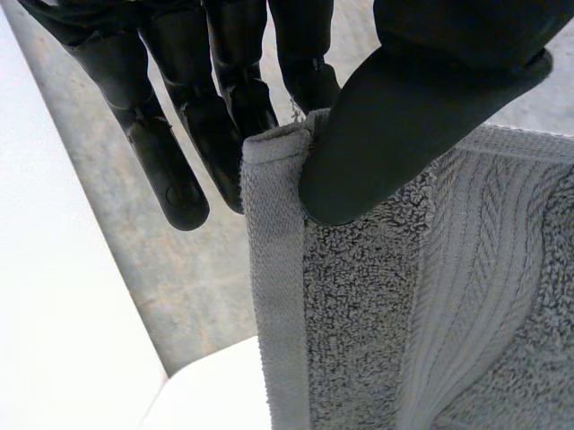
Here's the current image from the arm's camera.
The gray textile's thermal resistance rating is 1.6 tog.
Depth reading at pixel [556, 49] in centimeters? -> 65.5 cm.
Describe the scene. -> A black robotic hand with several fingers reaches in from the top, with its thumb over the corner of a gray cloth. The cloth has a ribbed band and a stitched hem. Behind it are a mottled gray surface and plain white surfaces.
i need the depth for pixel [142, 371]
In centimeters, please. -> 56.9 cm.
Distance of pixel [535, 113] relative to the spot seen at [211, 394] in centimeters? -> 75.5 cm.
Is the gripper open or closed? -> Partly closed, at the cloth's corner
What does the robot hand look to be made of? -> Black plastic or rubber
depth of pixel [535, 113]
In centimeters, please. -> 66.1 cm.
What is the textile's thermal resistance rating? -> 1.6 tog
